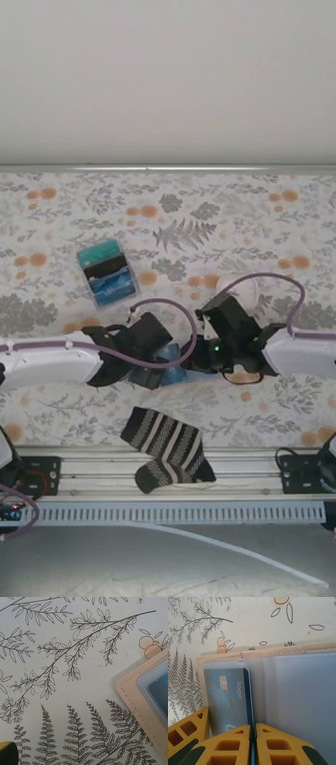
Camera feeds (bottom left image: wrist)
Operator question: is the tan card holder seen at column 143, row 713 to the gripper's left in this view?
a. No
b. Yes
a.

